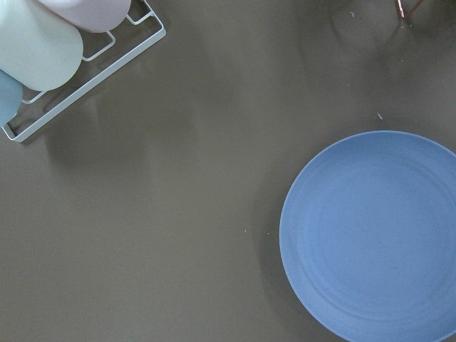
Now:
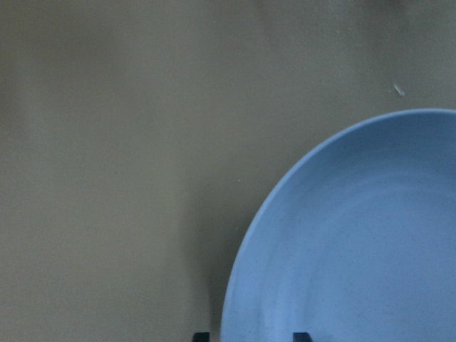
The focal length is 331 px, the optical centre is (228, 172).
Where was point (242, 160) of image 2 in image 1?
[293, 151]
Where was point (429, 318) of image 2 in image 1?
[381, 231]
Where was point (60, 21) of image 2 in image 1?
[209, 82]
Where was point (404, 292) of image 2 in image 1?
[369, 218]
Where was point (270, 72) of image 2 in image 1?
[310, 107]
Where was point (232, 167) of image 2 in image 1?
[288, 154]
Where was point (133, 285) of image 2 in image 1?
[241, 204]
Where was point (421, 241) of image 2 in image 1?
[381, 195]
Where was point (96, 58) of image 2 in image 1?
[226, 100]
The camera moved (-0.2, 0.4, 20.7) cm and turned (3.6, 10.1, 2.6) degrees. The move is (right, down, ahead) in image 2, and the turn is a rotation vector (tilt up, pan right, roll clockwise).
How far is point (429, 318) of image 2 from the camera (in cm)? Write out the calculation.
In image 1: (381, 231)
Lens distortion: small
With the camera's turn undone = (381, 231) rotated by (-3.6, -10.1, -2.6) degrees = (319, 243)
Parallax in x = 319 - 429 = -110 px
Pixels from centre = 319 - 228 = 91 px
Depth = (focal length × move right - pixels from centre × move ahead) / parallax = (331 × (-0.2) - 91 × 20.7) / (-110) = (-66.2 - 1883.7) / (-110) = -1949.9 / (-110) = 17.7 cm
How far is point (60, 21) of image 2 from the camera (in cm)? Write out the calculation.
In image 1: (209, 82)
Lens distortion: small
With the camera's turn undone = (209, 82) rotated by (-3.6, -10.1, -2.6) degrees = (146, 104)
Parallax in x = 146 - 60 = 86 px
Pixels from centre = 146 - 228 = -82 px
Depth = (focal length × move right - pixels from centre × move ahead) / parallax = (331 × (-0.2) - (-82) × 20.7) / 86 = (-66.2 - (-1697.4)) / 86 = 1631.2 / 86 = 19.0 cm
